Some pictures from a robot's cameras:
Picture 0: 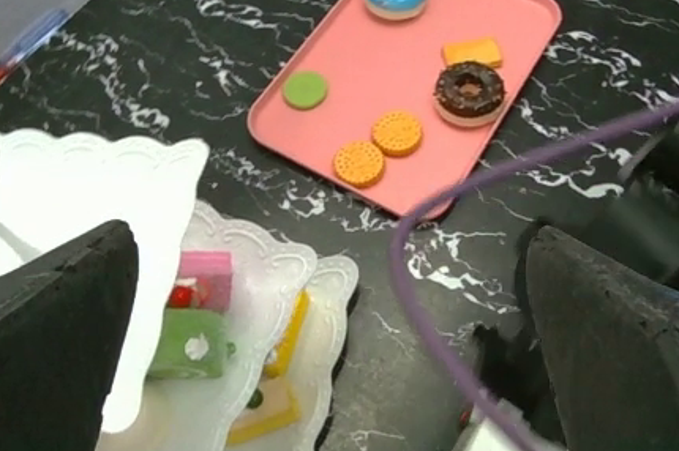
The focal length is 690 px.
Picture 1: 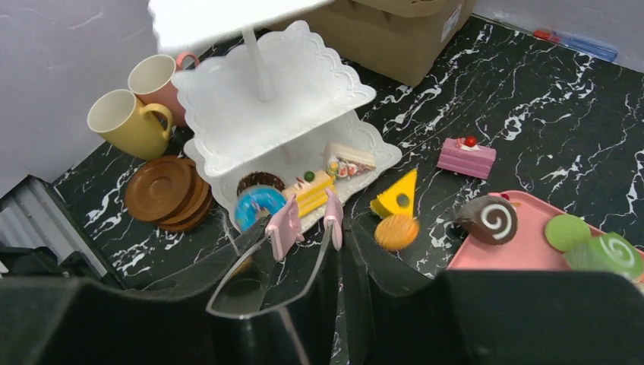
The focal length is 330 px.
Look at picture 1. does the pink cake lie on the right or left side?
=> right
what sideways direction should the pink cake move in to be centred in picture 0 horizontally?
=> right
